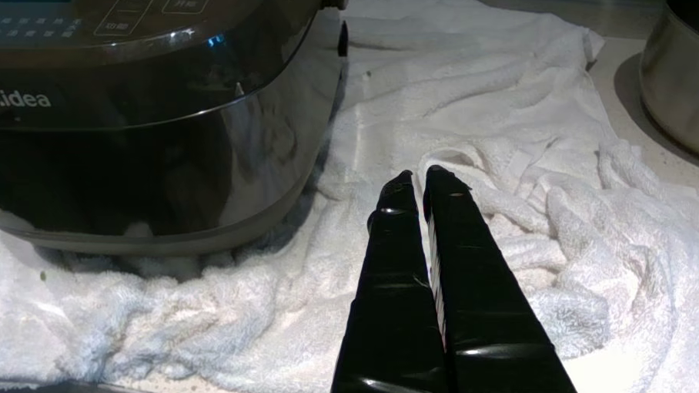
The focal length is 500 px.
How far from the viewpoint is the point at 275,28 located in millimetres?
292

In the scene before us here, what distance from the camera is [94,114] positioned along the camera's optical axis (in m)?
0.262

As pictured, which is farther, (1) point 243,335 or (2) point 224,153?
(1) point 243,335

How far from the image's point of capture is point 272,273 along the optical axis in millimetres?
359

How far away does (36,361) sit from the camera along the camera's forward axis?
34.0 cm

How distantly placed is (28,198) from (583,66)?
1.774ft

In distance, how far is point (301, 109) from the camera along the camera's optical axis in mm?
338

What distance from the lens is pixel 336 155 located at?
18.18 inches

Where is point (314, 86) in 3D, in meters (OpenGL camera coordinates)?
(-0.026, 0.079, -0.363)

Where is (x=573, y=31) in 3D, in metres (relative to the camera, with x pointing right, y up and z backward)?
(0.268, 0.198, -0.579)

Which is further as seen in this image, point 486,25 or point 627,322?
point 486,25

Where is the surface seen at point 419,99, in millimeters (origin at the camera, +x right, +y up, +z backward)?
(72, 102, -520)

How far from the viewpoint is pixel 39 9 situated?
271mm

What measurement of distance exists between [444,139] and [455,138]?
10mm

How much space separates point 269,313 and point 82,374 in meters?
0.120

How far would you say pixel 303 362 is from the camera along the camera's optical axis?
322mm

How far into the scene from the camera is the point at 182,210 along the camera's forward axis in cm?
31.2

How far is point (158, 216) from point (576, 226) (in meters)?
0.289

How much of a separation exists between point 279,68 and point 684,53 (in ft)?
1.249

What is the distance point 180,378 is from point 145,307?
0.054 metres

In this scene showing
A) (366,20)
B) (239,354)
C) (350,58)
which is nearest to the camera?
(239,354)

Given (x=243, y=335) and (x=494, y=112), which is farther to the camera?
(x=494, y=112)

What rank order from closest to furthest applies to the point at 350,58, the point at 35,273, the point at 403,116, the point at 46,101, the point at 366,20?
the point at 46,101 < the point at 35,273 < the point at 403,116 < the point at 350,58 < the point at 366,20
